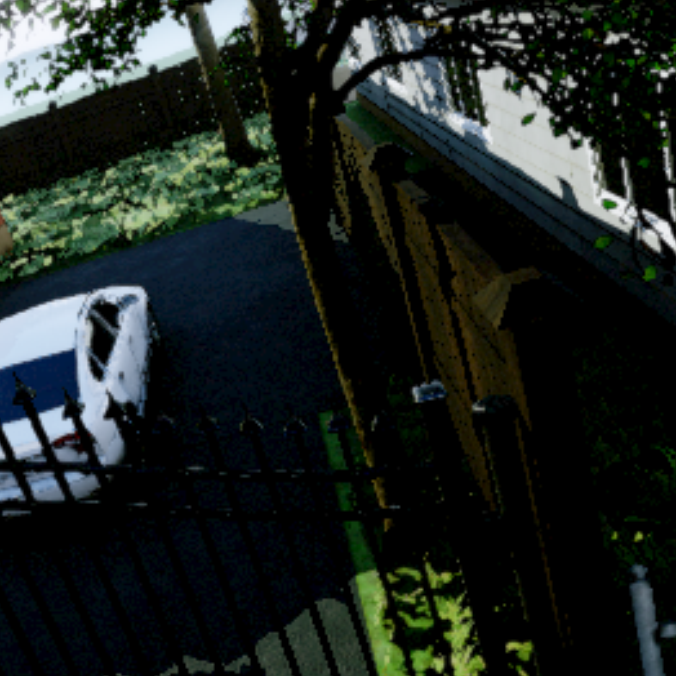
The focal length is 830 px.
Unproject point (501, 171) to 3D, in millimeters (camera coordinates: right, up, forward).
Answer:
(1861, 2053, 10862)

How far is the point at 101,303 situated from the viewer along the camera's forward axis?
32.4 feet

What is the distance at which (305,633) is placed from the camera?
566 cm

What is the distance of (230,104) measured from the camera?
1910cm

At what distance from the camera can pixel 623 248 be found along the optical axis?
784 cm

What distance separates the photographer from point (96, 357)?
25.8 feet

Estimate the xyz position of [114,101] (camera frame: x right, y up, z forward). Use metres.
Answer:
(-6.95, 7.32, 24.57)

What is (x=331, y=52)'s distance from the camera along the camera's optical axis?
4.34 meters

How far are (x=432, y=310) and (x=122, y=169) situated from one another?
19.6 metres

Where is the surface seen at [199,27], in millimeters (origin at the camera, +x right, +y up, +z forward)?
(-3211, 7046, 18428)

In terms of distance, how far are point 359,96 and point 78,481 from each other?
1708 centimetres

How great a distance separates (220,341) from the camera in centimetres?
1037

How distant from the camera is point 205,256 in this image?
1389 cm

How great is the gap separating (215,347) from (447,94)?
516cm

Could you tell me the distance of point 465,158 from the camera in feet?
41.2
